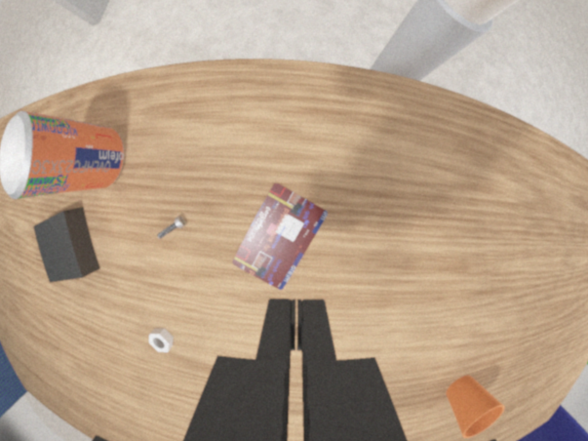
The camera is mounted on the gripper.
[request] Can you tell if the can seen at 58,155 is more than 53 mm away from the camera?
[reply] Yes.
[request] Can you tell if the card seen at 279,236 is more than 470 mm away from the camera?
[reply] No.
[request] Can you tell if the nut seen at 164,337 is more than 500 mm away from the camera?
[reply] No.
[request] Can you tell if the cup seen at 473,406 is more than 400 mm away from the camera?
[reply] No.
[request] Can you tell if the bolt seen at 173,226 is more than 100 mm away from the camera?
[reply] Yes.
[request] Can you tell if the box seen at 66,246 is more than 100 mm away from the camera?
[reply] Yes.
